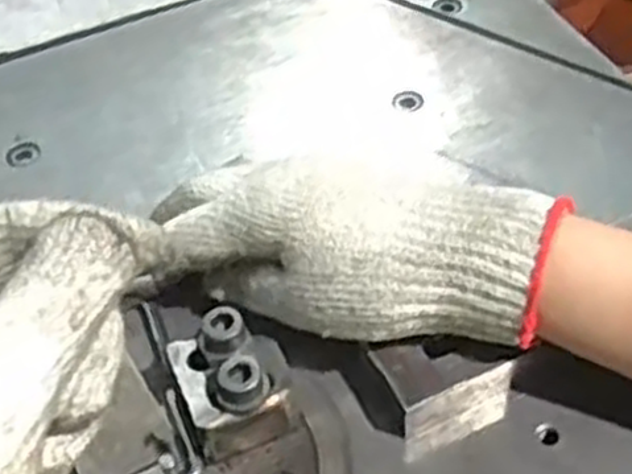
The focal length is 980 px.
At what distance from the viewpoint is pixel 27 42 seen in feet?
1.94

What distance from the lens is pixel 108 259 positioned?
0.26 metres

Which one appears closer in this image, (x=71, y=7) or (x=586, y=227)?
(x=586, y=227)

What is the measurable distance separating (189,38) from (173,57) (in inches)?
0.73

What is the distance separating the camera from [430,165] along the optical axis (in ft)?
1.61

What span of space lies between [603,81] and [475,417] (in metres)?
0.21

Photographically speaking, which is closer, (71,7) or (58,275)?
(58,275)

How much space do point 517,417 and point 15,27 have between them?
0.40m

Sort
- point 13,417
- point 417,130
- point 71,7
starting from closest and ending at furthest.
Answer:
point 13,417 < point 417,130 < point 71,7

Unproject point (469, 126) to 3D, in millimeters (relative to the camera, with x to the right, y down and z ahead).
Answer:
(79, -57, 500)

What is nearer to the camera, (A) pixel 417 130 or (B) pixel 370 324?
(B) pixel 370 324

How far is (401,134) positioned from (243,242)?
152 mm

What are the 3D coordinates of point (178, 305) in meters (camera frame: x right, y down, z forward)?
(-0.059, 0.030, 0.433)

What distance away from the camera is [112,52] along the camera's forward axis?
1.869 ft

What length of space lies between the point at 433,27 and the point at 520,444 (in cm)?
27.2

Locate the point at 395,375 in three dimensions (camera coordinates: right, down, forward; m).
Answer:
(0.031, 0.053, 0.379)

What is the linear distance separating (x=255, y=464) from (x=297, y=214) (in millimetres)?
98

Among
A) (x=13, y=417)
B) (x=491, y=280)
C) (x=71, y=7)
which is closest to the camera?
(x=13, y=417)

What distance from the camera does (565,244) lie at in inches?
13.88

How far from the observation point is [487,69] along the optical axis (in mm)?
526

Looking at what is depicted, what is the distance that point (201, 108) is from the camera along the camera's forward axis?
533 millimetres

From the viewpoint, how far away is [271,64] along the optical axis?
1.822 feet

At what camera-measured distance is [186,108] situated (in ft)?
1.75
